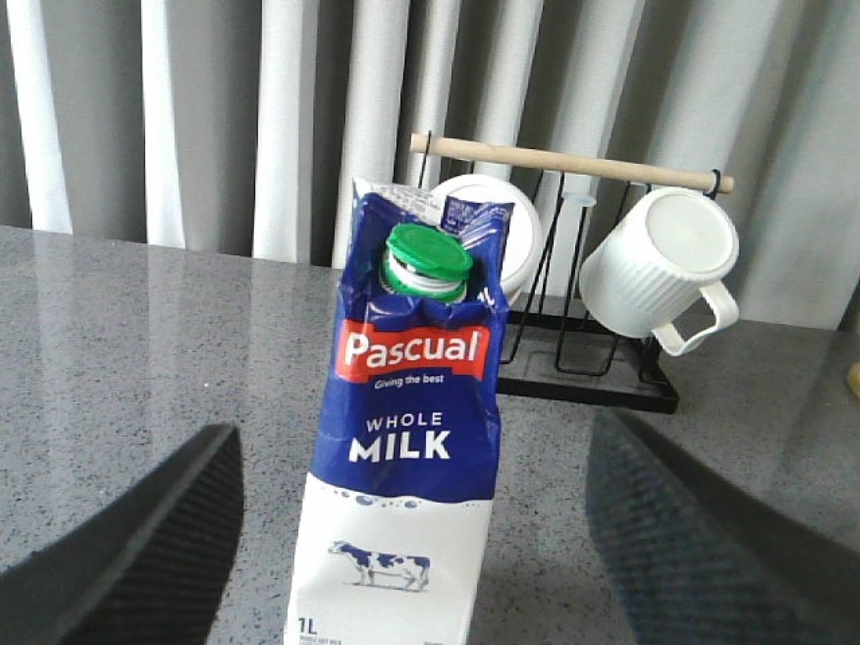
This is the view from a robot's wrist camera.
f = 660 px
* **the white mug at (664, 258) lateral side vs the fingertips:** right
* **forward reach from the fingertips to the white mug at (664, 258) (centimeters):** 31.9
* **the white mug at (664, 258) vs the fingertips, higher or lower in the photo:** higher
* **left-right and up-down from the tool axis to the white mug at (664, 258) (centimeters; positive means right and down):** [15.9, 5.9]
